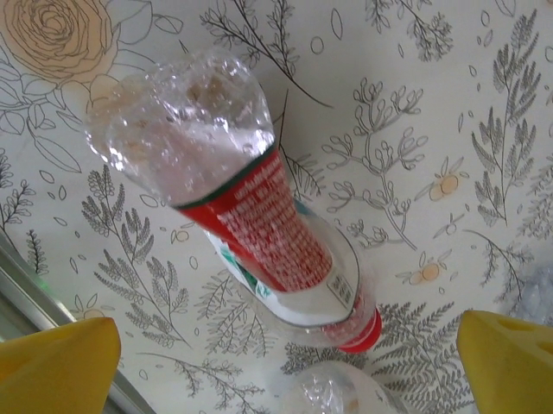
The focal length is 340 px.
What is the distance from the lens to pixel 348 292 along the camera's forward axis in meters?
0.10

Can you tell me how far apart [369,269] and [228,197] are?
144mm

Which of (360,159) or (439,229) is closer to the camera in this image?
(360,159)

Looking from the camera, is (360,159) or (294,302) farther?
(360,159)

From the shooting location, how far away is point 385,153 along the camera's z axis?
0.17m

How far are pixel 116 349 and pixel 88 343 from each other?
0.01 meters

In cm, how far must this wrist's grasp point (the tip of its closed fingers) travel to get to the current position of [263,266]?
2.2

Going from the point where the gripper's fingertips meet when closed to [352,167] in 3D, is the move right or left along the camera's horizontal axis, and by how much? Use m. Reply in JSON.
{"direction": "right", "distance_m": 0.035}

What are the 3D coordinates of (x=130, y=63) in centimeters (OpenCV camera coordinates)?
(-5.8, -5.6, 13.1)

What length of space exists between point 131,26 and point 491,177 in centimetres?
18.9

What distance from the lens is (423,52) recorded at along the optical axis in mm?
149

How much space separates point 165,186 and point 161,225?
3.51 inches

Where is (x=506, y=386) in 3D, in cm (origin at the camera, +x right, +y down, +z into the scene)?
(5.0, 4.0, 7.4)

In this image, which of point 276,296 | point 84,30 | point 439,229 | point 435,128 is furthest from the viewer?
point 439,229

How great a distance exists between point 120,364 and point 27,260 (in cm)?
8.0

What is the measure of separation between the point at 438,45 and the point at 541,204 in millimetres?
122

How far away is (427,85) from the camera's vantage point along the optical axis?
0.511 feet

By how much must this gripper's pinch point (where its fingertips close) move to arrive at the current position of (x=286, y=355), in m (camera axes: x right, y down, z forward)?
(0.003, 0.060, 0.120)

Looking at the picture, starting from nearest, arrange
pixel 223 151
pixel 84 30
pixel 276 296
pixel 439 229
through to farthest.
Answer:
pixel 223 151
pixel 276 296
pixel 84 30
pixel 439 229

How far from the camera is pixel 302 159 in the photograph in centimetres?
16.0

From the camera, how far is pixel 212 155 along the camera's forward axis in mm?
74

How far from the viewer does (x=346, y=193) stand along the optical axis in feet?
0.56

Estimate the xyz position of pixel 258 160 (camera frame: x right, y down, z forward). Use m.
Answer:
(-0.005, -0.010, 0.075)

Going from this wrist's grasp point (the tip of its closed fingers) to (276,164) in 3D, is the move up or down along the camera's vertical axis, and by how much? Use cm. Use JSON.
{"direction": "up", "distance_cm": 4.5}

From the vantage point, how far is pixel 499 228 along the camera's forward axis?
7.91 inches

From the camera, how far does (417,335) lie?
229 mm

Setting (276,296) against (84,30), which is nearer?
(276,296)
